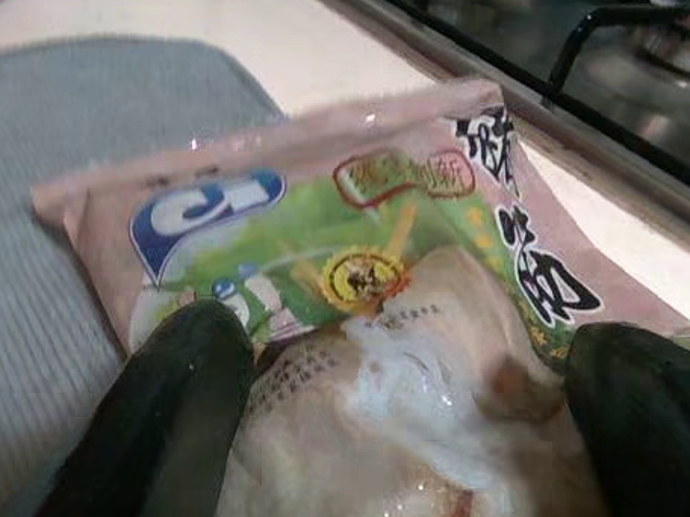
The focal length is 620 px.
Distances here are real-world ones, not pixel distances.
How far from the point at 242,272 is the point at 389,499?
0.176 ft

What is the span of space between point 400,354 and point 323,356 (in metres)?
0.012

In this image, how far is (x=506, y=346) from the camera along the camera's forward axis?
105 millimetres

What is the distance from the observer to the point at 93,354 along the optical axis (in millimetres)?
115

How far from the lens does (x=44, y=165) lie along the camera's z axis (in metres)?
0.158

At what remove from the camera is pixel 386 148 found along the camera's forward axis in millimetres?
147

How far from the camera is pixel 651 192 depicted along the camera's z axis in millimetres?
217

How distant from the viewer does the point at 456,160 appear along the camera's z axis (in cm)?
15.0

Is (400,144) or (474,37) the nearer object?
(400,144)

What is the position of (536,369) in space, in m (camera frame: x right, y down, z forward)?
(0.033, 0.019, 0.104)

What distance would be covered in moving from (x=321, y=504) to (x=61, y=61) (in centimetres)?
18.1

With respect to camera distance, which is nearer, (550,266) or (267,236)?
(267,236)

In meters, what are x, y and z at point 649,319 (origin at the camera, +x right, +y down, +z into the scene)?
(0.073, 0.015, 0.144)

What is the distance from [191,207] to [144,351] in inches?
2.16

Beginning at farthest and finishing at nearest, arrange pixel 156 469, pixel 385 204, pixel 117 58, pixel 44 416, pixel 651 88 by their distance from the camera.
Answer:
1. pixel 651 88
2. pixel 117 58
3. pixel 385 204
4. pixel 44 416
5. pixel 156 469

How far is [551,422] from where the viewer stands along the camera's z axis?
96 millimetres

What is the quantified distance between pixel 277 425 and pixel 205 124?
0.120 meters

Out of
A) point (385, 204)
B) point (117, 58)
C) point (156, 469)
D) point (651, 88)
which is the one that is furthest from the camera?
point (651, 88)

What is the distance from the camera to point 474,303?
0.110 metres

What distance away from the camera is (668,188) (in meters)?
0.213

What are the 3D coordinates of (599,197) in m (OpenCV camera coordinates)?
(0.089, -0.021, 0.211)

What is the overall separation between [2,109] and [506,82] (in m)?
0.187

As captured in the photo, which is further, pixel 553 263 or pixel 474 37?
pixel 474 37
